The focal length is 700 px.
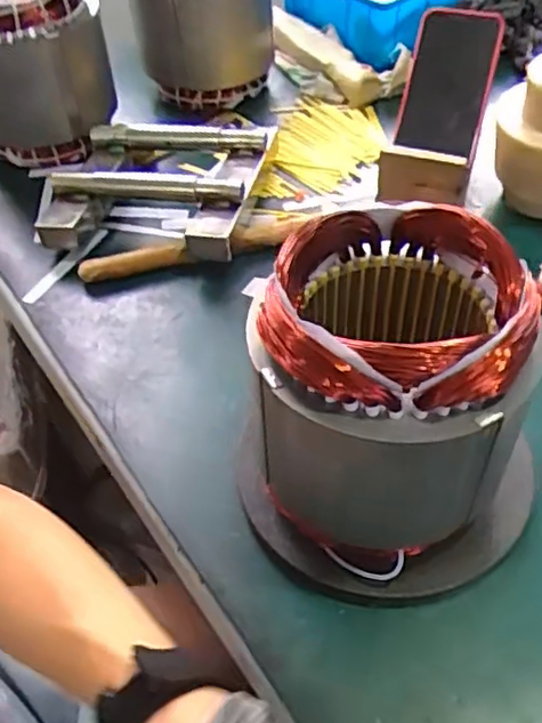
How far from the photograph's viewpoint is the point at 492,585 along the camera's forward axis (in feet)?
1.38

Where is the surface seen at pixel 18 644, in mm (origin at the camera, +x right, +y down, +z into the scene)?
(-118, 133, 326)

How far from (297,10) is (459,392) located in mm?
715

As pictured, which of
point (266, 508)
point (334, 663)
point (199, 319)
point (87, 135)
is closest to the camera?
point (334, 663)

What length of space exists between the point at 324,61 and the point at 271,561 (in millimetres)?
603

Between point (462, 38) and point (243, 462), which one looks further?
point (462, 38)

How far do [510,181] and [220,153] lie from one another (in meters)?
0.28

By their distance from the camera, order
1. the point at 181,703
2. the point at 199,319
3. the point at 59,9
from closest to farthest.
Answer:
the point at 181,703
the point at 199,319
the point at 59,9

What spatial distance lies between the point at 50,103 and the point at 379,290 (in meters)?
0.43

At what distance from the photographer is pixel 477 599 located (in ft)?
1.36

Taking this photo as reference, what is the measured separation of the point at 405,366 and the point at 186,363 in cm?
26.9

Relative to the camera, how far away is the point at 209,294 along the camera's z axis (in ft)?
1.97

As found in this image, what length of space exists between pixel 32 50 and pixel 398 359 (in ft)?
1.68

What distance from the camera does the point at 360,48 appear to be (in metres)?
0.85

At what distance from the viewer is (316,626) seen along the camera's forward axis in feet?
1.34

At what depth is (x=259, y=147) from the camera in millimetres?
660

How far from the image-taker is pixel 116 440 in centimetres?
50.9

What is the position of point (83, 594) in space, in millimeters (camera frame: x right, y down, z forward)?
(-92, 115, 341)

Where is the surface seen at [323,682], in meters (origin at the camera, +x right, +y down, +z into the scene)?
(0.030, 0.185, 0.392)

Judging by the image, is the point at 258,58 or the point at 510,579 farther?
the point at 258,58

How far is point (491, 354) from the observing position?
321 mm

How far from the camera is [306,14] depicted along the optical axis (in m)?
0.87
